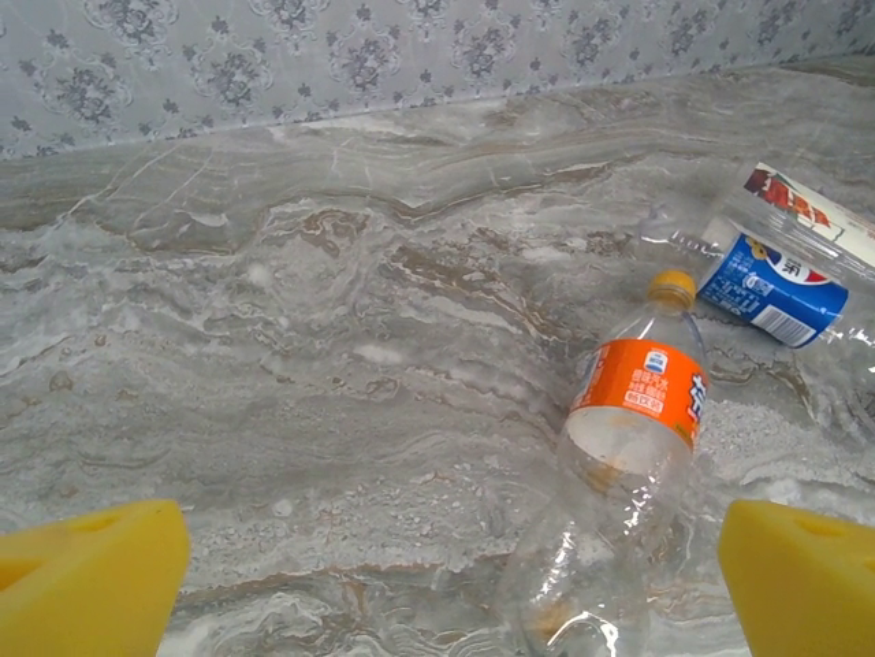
How far does the camera sit from the blue-label bottle at pixel (773, 281)?
Answer:
35.2 cm
how far r the fingers from the orange-label bottle at pixel (636, 396)
Answer:
21.6 cm
Tool tip moves 59 cm along its heading. Still short of the red-and-white-label bottle at pixel (807, 205) afterwards?
Answer:
nope
Do I correct left or right to get aligned with the red-and-white-label bottle at pixel (807, 205)?
Answer:
right
Operator question: is the blue-label bottle at pixel (773, 281) to the gripper's left in this view?
Answer:
nope
